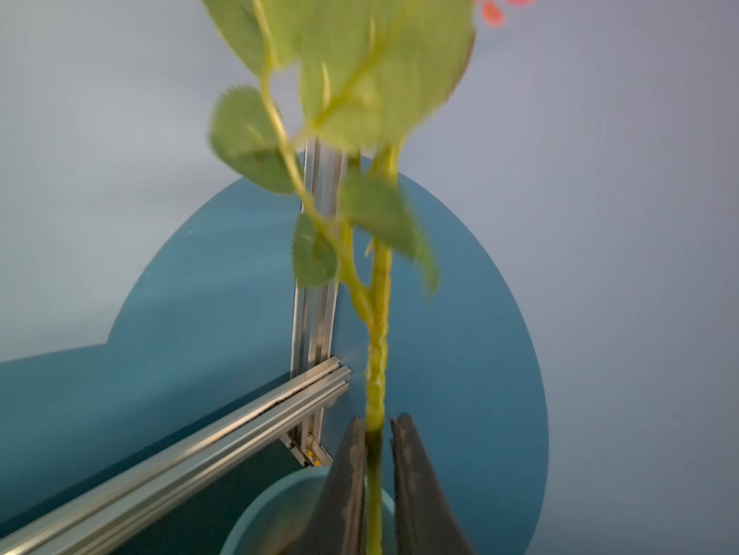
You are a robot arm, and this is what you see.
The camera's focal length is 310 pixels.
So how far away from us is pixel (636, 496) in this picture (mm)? 190 millimetres.
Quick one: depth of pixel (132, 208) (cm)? 20.0 centimetres.
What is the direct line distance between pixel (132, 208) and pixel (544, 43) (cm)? 27.5 centimetres.
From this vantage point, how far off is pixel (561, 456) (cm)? 21.4 centimetres.
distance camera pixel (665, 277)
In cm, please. 16.5 centimetres.
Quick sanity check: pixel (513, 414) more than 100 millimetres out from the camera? Yes.
